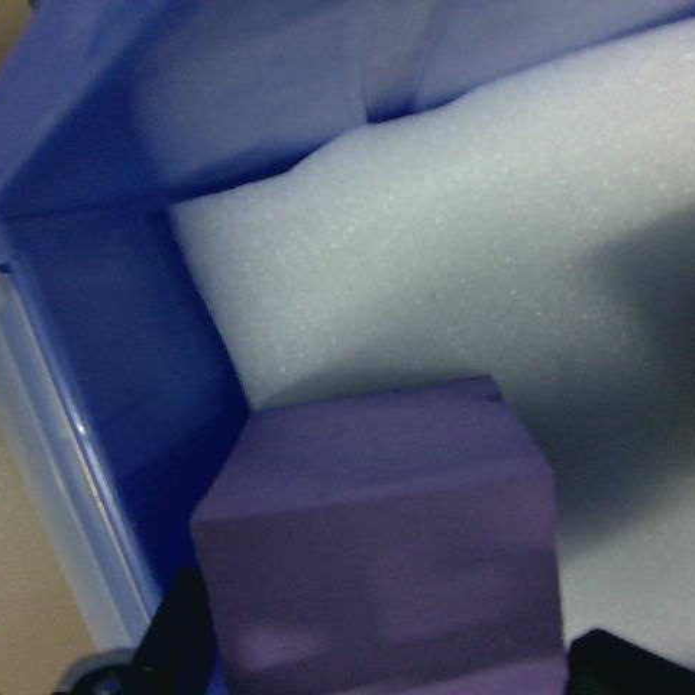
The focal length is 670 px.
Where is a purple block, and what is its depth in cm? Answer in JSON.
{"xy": [375, 550], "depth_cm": 12.1}
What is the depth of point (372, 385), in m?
0.174
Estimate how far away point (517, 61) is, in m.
0.144
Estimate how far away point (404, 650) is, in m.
0.126
